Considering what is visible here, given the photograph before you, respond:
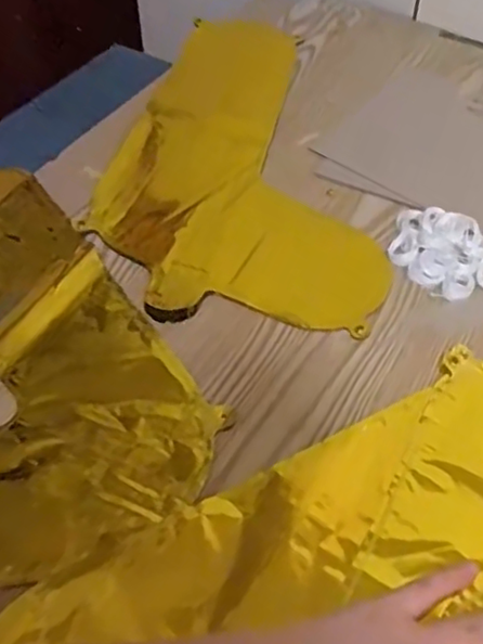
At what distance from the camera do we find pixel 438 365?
18.31 inches

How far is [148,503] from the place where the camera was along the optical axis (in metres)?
0.413

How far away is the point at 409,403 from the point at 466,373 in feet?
0.149

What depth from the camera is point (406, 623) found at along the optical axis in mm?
348

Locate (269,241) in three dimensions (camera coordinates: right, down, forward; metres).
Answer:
(0.022, -0.065, 0.543)

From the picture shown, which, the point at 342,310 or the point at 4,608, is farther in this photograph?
the point at 342,310

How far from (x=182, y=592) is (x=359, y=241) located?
11.49 inches

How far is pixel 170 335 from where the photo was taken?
489 millimetres

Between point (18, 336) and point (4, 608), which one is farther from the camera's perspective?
point (18, 336)

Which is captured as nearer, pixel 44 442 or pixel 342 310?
pixel 44 442

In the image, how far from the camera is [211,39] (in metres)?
0.704

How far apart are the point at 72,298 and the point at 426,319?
0.838 ft

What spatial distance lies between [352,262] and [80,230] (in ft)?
0.701

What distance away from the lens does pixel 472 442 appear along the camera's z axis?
42.8cm

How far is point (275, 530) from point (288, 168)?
12.53 inches

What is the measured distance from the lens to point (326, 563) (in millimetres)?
388

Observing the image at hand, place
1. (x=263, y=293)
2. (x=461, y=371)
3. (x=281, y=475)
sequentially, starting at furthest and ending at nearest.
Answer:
(x=263, y=293) → (x=461, y=371) → (x=281, y=475)

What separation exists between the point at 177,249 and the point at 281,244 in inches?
3.22

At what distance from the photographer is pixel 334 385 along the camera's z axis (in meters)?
0.460

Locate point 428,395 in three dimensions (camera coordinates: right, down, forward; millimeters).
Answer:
(123, 48, 452)

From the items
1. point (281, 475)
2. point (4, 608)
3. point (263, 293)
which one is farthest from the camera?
point (263, 293)

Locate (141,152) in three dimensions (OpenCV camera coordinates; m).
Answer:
(-0.088, -0.149, 0.598)

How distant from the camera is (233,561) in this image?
1.270 ft
